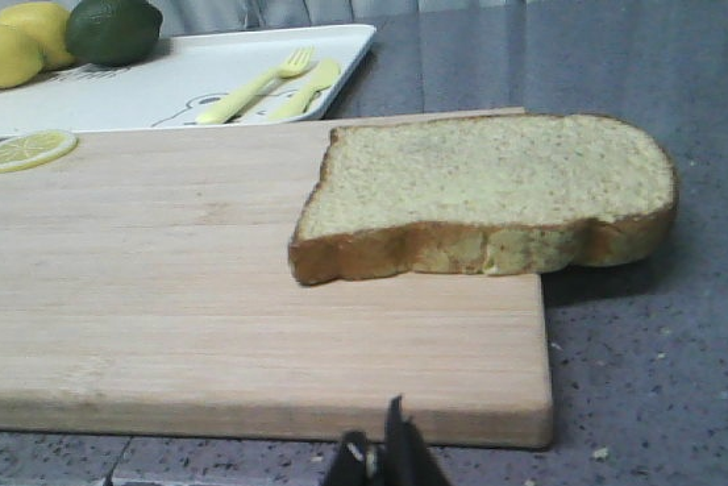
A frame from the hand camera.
Where in the image can you see a wooden cutting board? Not visible? Then just say 'None'.
(x=191, y=303)

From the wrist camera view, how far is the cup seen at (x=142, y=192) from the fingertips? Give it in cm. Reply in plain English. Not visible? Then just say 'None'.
None

how far sideways is the bread seen at (x=479, y=185) from the tool tip
Give it in cm. Reply in plain English. Not visible? Then just say 'None'.
From here, 3.9 cm right.

